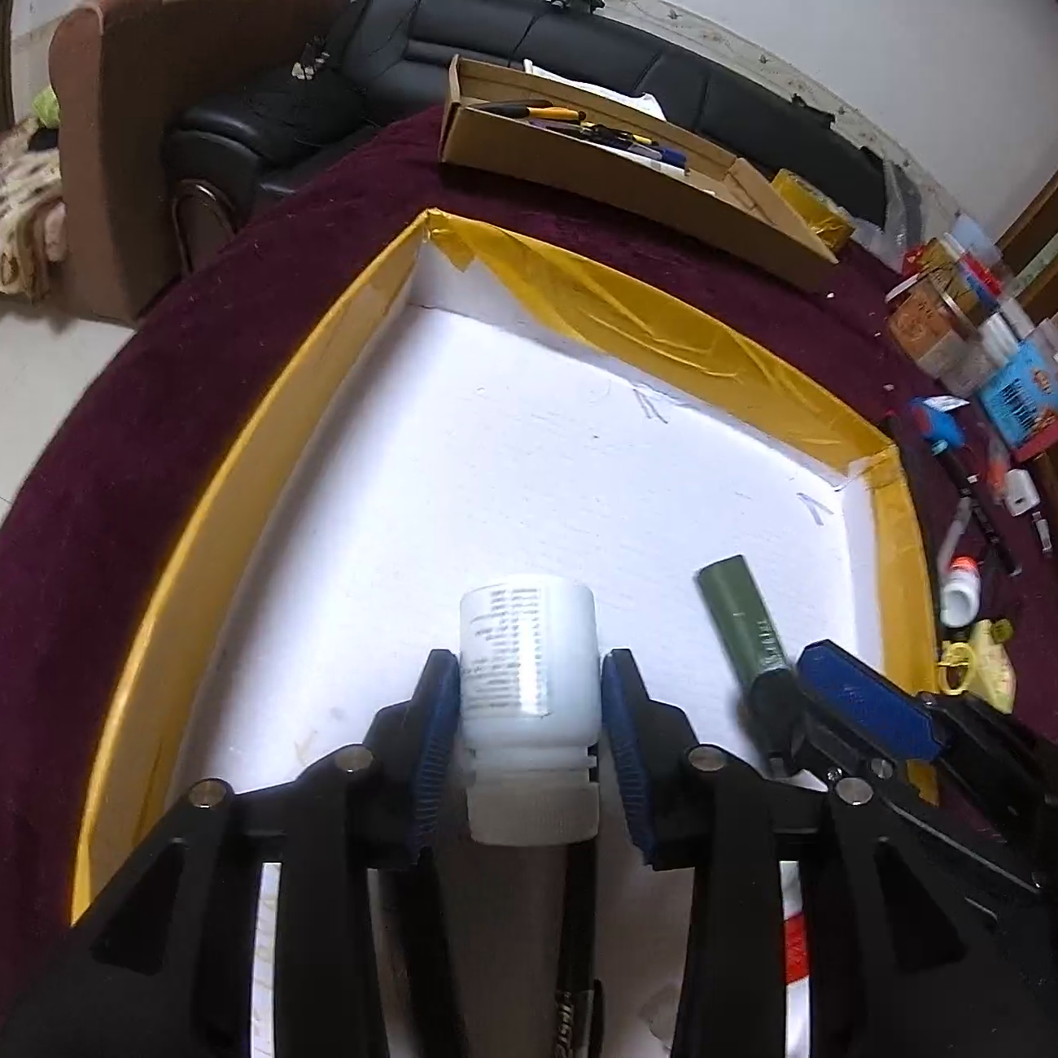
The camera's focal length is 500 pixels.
<question>Could you tell me the width of the white pill bottle? Roughly is fine.</question>
<answer>Roughly 30 millimeters</answer>
<question>need distance the white pill bottle seen at [528, 652] to the yellow-taped tray seen at [246, 456]
Roughly is fine.</question>
<answer>Roughly 74 millimeters</answer>
